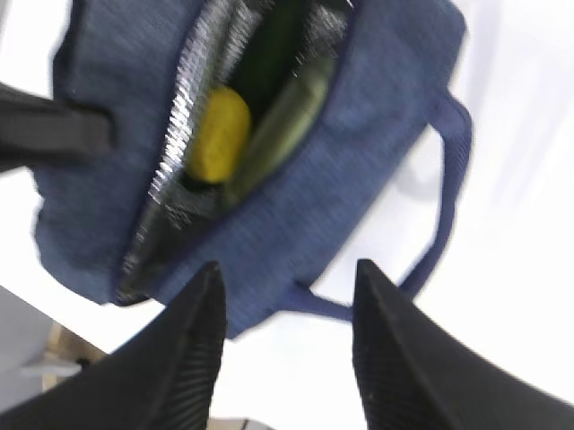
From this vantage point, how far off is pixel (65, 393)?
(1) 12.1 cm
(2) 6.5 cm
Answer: (2)
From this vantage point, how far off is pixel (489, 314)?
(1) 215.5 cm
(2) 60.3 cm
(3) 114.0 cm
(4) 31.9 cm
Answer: (4)
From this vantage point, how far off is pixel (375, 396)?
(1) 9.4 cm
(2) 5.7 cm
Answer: (1)
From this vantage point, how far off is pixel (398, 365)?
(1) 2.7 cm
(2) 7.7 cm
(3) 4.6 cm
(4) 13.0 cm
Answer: (2)
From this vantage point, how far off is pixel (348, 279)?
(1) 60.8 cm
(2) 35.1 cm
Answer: (2)
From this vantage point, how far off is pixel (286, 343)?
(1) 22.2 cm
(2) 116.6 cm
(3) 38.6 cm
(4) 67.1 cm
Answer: (3)
